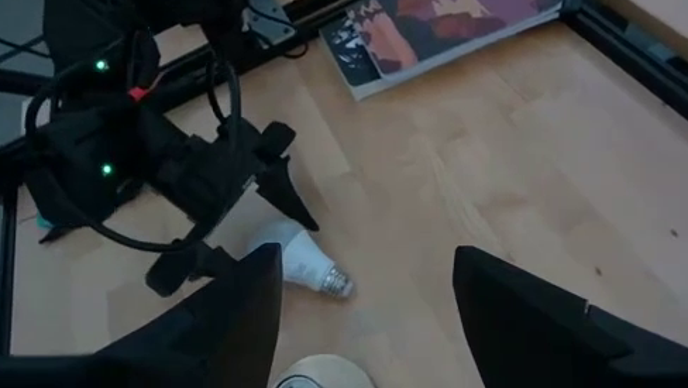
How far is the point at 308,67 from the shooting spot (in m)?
0.60

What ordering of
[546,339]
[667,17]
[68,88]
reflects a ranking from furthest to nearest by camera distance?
[667,17], [68,88], [546,339]

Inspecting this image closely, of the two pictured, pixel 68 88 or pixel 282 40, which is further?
pixel 282 40

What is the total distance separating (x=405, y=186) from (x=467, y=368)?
0.589 ft

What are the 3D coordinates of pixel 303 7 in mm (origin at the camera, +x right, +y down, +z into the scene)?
(-57, -260, 636)

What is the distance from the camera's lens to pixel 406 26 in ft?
1.82

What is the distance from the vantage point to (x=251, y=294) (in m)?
0.08

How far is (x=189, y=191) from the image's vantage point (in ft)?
1.19

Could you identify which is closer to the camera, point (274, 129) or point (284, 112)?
point (274, 129)

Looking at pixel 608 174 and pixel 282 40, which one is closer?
pixel 608 174

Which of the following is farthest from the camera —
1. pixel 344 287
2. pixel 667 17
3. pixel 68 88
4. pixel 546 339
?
pixel 667 17

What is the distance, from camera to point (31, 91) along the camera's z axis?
1.716ft

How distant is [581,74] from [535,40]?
70mm

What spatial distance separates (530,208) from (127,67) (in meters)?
0.36

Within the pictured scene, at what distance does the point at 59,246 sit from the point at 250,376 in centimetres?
55.9

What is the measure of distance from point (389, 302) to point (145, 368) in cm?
38.3

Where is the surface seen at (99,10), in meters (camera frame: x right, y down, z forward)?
(-0.188, -0.141, 0.340)

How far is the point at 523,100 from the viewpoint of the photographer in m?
0.49

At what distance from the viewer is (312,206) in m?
0.49

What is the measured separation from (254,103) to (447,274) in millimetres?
325

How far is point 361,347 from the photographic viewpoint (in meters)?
0.40

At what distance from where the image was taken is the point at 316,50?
0.61m

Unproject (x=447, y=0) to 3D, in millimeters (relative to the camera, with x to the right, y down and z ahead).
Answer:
(125, -235, 562)
